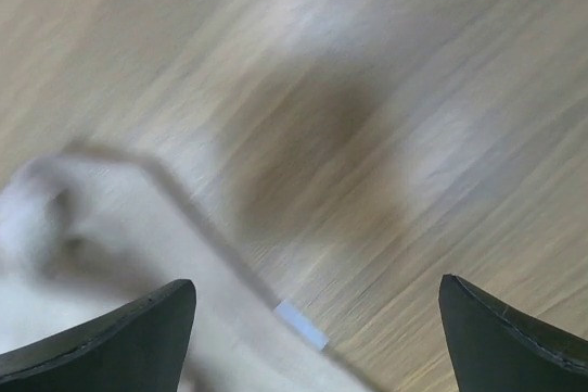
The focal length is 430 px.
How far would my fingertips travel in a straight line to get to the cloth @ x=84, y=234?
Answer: 4 inches
